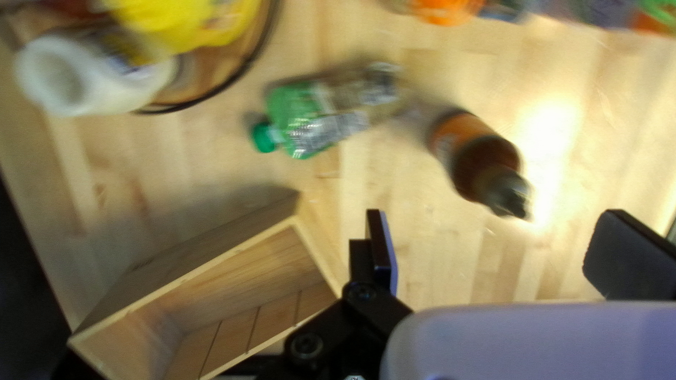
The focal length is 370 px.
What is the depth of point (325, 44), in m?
0.35
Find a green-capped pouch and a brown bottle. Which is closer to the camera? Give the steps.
Green-capped pouch: at (324, 109), depth ~ 35.7 cm
Brown bottle: at (482, 162), depth ~ 27.2 cm
Depths: 27.2 < 35.7
Closer: brown bottle
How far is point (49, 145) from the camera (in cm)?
40.1
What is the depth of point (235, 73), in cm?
34.4
